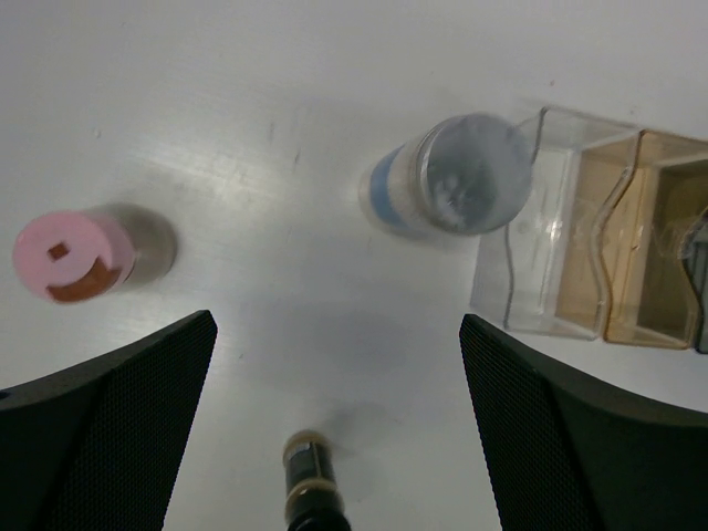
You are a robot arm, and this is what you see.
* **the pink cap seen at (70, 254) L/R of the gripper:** left
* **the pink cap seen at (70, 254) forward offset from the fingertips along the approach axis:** 5.7cm
